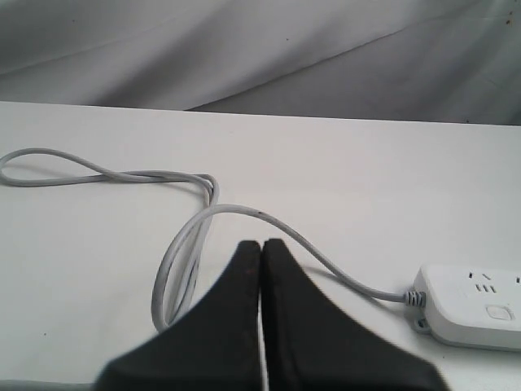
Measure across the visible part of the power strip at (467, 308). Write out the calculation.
True size ≈ 6.4 cm
Edge pixels: (465, 345), (470, 266)
Apparent size = √((470 - 465)² + (345 - 266)²) = 79 px
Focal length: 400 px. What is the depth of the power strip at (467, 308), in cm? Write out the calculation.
Depth = focal length × true size / apparent size = 400 × 6.4 / 79 = 32.4 cm
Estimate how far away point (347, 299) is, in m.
0.352
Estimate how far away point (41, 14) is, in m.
0.839
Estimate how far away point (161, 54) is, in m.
0.917
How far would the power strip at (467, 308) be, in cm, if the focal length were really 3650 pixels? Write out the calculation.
Depth = focal length × true size / apparent size = 3650 × 6.4 / 79 = 295.7 cm
